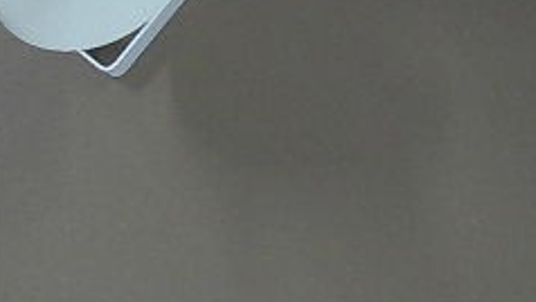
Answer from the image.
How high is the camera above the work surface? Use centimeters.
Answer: 42 cm
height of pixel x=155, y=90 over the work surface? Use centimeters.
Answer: 0 cm
